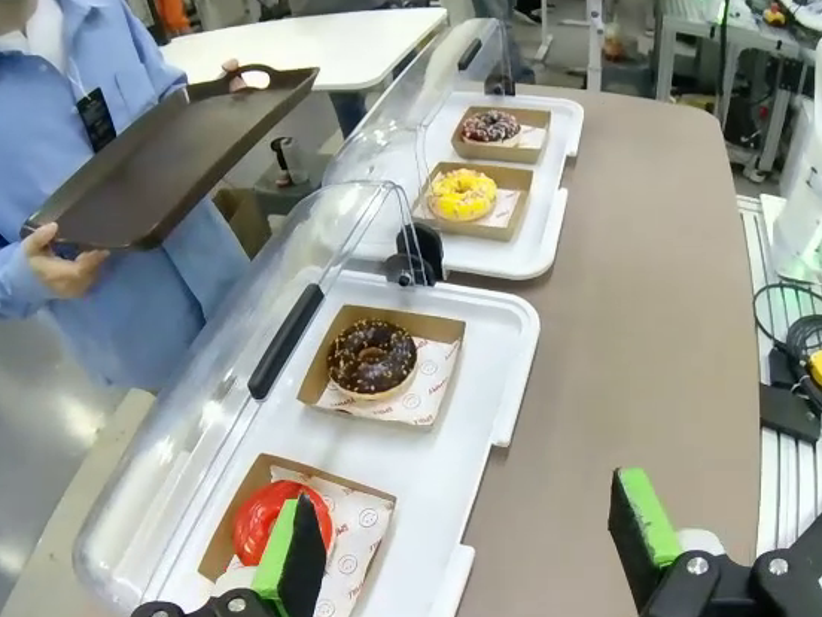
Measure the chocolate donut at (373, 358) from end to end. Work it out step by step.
True size ≈ 8.8 cm
Edges: (332, 346), (413, 373)
Size in the image = sqrt((413 - 332)^2 + (373 - 346)^2) = 85 px
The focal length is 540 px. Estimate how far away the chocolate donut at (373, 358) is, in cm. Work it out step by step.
Distance = focal length * true size / size in the image = 540 * 8.8 / 85 = 55.9 cm
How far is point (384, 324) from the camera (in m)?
0.570
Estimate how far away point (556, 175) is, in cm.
74.5
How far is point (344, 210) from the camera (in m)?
0.452
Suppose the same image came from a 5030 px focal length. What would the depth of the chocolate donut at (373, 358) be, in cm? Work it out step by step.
Distance = focal length * true size / size in the image = 5030 * 8.8 / 85 = 520.8 cm
